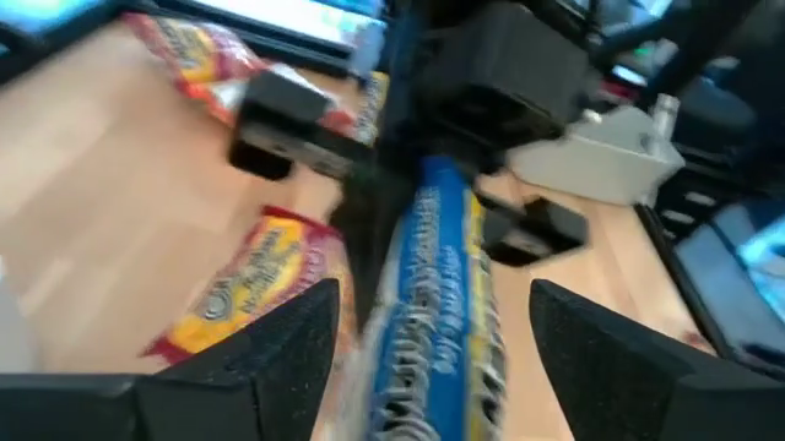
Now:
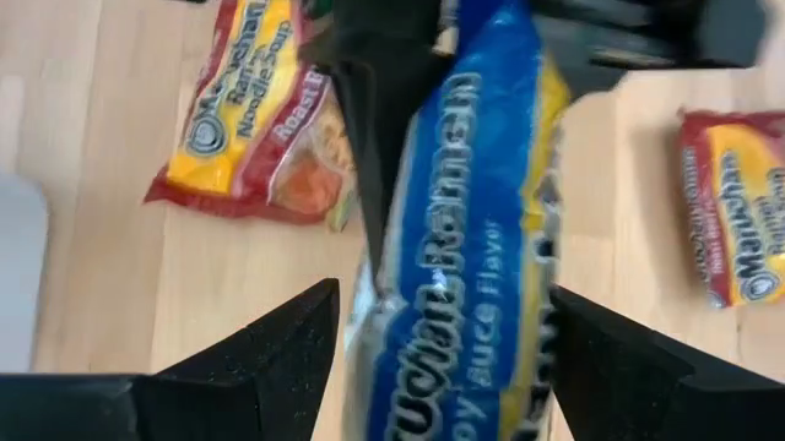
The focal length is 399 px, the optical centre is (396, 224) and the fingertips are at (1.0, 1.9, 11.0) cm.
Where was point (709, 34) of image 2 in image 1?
[556, 220]
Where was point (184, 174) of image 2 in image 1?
[186, 334]
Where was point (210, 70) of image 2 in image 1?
[230, 265]
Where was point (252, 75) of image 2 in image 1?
[263, 270]
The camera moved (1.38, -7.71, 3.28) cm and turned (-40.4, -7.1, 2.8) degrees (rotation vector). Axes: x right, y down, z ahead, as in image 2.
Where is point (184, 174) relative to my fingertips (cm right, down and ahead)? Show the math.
In image 1: (186, 334)
Lens distortion: small
Without the rotation = (186, 334) rotated by (40.4, 7.1, -2.8) degrees = (236, 49)
Parallax in y = 49 - 174 = -125 px
Pixels from centre = 49 - 224 = -175 px
Depth = (focal length * move down - pixels from centre * move ahead) / parallax = (399 * (-7.71) - (-175) * 3.28) / (-125) = (-3076.29 - (-574)) / (-125) = -2502.29 / (-125) = 20.0 cm
Right of the camera = (x - centre x) * depth / focal length = (184 - 396) * 20.0 / 399 = -10.6 cm
Down from the camera = (y - centre y) * depth / focal length = (174 - 224) * 20.0 / 399 = -2.5 cm
Offset = (right, down, depth) - fingertips = (-10.6, -2.5, 20.0) - (1.0, 1.9, 11.0) = (-11.6, -4.4, 9.0) cm
Is that point where the fingertips would close? no
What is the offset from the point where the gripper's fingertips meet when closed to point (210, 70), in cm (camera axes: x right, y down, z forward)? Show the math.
In image 1: (230, 265)
Lens distortion: small
Without the rotation = (230, 265) rotated by (40.4, 7.1, -2.8) degrees = (256, -36)
Parallax in y = -36 - 70 = -106 px
Pixels from centre = -36 - 224 = -260 px
Depth = (focal length * move down - pixels from centre * move ahead) / parallax = (399 * (-7.71) - (-260) * 3.28) / (-106) = (-3076.29 - (-852.8)) / (-106) = -2223.49 / (-106) = 21.0 cm
Right of the camera = (x - centre x) * depth / focal length = (210 - 396) * 21.0 / 399 = -9.8 cm
Down from the camera = (y - centre y) * depth / focal length = (70 - 224) * 21.0 / 399 = -8.1 cm
Offset = (right, down, depth) - fingertips = (-9.8, -8.1, 21.0) - (1.0, 1.9, 11.0) = (-10.8, -10.0, 10.0) cm
Is that point where the fingertips would close? no
